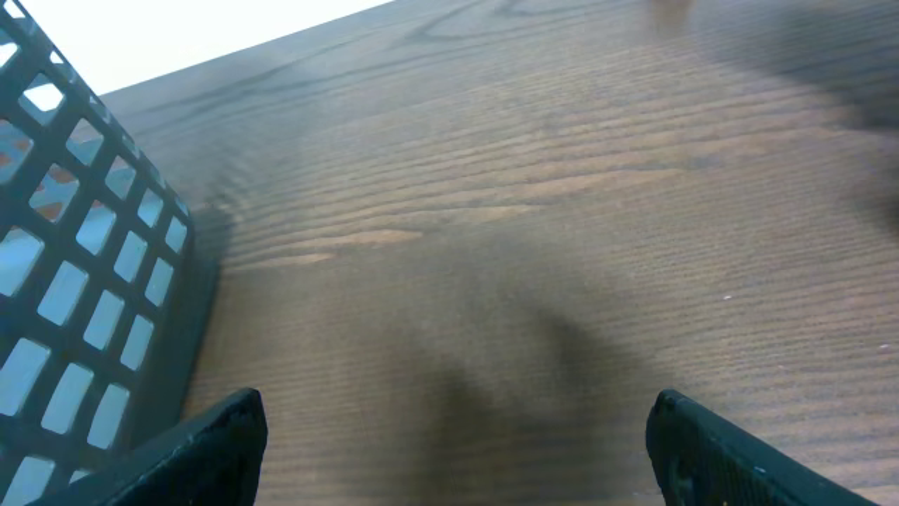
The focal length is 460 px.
Give the straight-line distance between the grey basket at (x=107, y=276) and the tool tip. Answer in centimetres. Roughly is fine.
19
